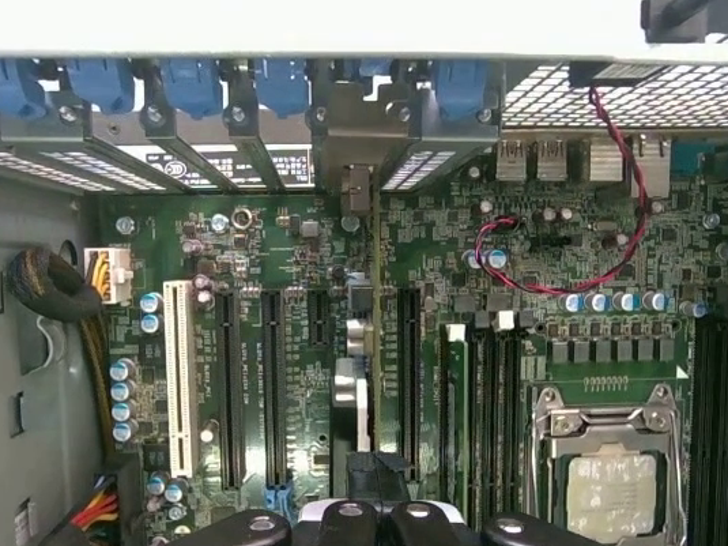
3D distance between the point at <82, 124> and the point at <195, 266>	0.114 m.
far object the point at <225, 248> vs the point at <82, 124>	The point at <225, 248>.
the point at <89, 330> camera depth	0.225 m.
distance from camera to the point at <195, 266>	0.239 m.
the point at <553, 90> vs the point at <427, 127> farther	The point at <553, 90>.
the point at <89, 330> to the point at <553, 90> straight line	0.201 m.
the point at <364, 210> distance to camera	0.173 m.
